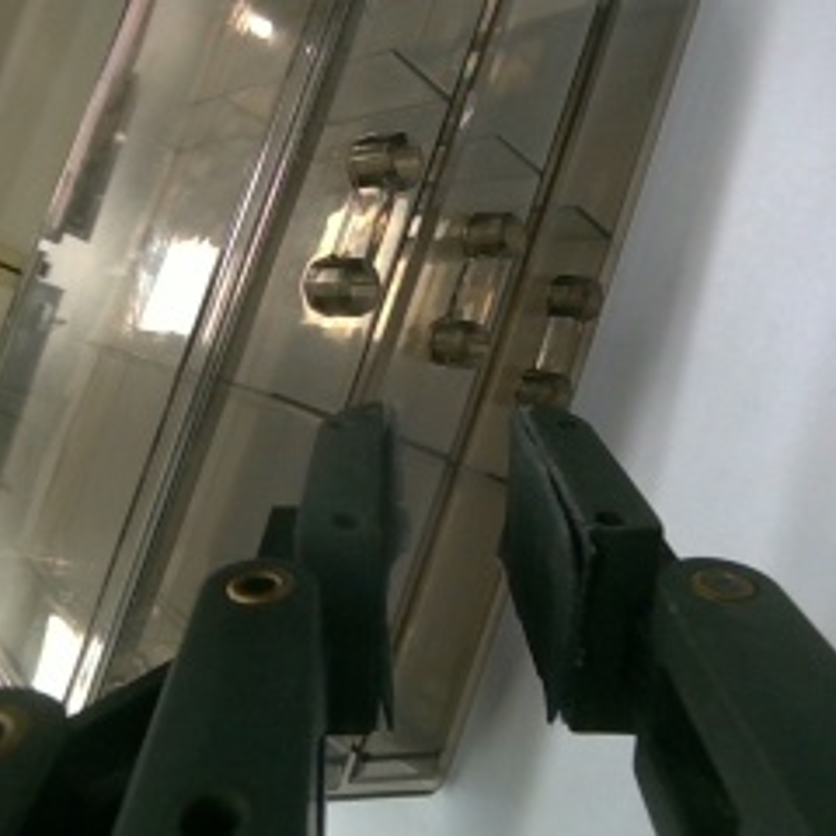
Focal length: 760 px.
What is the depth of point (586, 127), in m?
0.186
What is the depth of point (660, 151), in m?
0.203
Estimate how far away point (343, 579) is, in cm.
7.7
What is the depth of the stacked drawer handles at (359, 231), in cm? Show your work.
Actual size ≈ 3.6 cm
Edge pixels: (334, 315), (391, 132)
Size in the image = sqrt((391 - 334)^2 + (315 - 132)^2) = 192 px
Depth = focal length * actual size / size in the image = 760 * 3.6 / 192 = 14.2 cm
